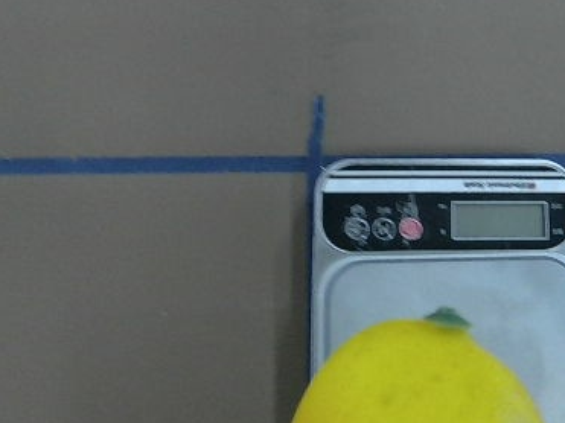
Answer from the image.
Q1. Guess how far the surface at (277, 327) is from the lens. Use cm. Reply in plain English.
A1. Looks like 39.3 cm.

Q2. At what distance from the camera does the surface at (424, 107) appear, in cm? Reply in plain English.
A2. Around 40.5 cm.

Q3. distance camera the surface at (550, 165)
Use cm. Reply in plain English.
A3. That's 38.1 cm.

